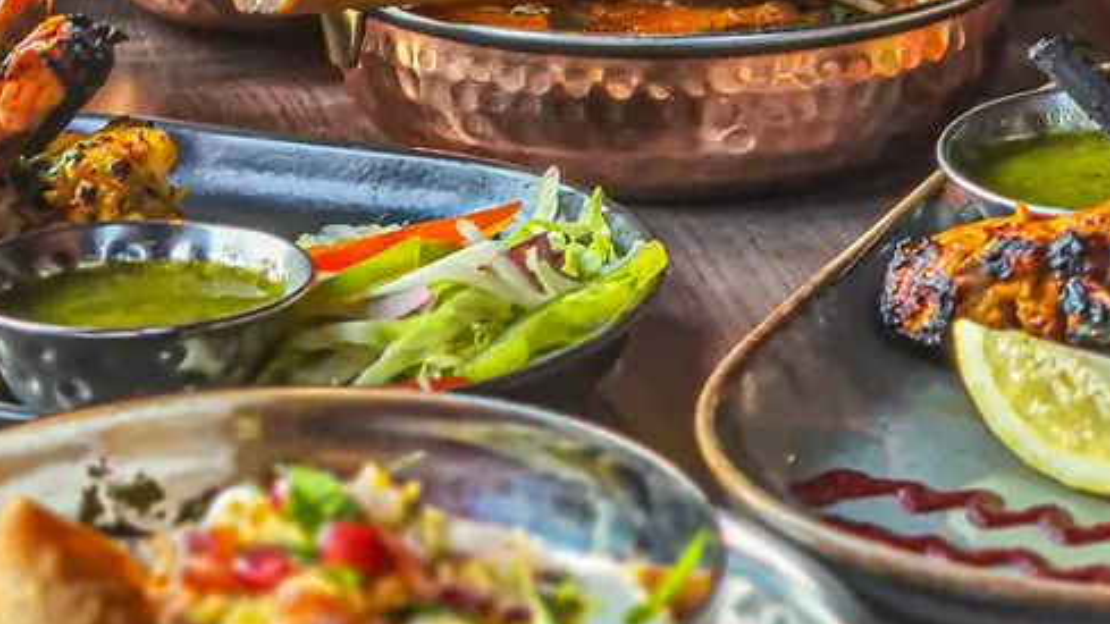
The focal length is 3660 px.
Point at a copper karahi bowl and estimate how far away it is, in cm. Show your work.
Location: (686, 82)
Edge pixels: (352, 96), (993, 55)
Apparent size = sqrt((993 - 352)^2 + (96 - 55)^2) = 642 px
Real size ≈ 14.9 cm
Depth = focal length * real size / apparent size = 3660 * 14.9 / 642 = 84.9 cm
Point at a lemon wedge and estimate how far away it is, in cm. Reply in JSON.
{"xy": [1090, 414], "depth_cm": 71.8}
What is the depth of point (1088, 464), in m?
0.709
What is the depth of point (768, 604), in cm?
65.2
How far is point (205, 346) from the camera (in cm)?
71.9
